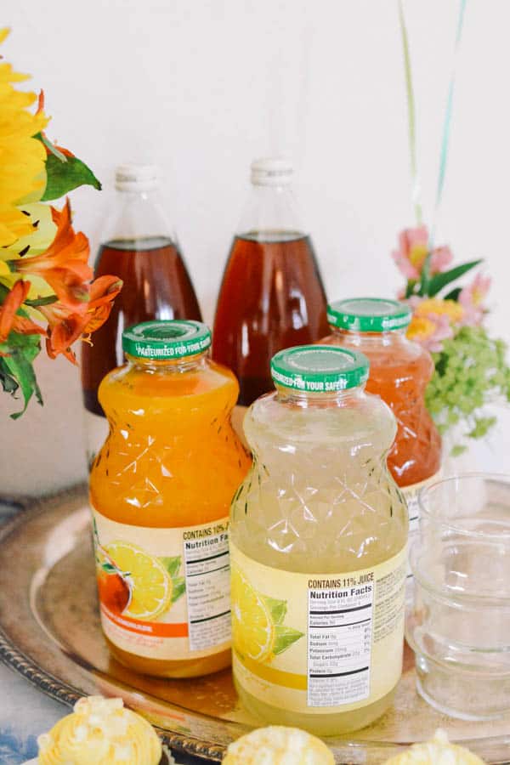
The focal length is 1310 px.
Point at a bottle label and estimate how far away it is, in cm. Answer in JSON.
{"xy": [317, 633], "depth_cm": 72.3}
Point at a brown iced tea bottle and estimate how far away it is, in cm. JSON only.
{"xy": [143, 284], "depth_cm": 88.4}
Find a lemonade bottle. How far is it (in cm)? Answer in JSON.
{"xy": [319, 549], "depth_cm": 72.8}
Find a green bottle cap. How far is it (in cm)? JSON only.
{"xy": [319, 368], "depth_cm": 71.8}
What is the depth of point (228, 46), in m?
0.958
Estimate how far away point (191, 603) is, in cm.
77.9
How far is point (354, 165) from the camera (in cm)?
104.1
